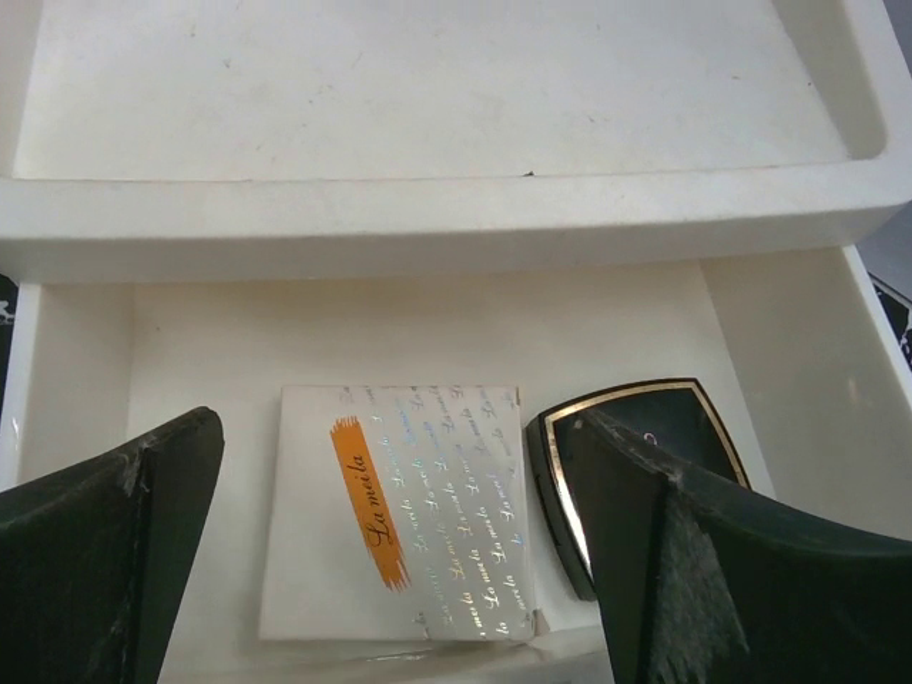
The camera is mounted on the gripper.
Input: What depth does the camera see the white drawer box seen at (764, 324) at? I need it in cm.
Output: Depth: 22.0 cm.
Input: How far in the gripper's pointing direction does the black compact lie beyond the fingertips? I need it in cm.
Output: Approximately 3.6 cm.
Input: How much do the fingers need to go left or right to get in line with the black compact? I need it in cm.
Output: Approximately 8.9 cm to the right.
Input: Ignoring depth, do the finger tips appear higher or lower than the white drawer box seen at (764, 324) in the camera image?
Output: In the camera image, the finger tips appear lower than the white drawer box seen at (764, 324).
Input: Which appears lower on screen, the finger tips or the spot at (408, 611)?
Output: In the picture, the spot at (408, 611) appears lower than the finger tips.
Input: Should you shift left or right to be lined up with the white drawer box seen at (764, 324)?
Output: Right, I think.
